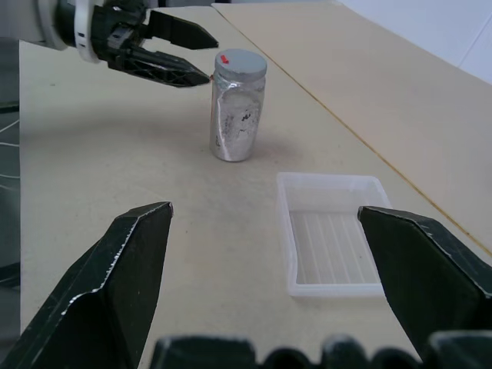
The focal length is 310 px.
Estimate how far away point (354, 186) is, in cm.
29.5
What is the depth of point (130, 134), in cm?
35.6
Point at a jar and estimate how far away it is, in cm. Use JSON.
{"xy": [237, 115], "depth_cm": 30.3}
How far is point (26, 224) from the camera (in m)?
0.26
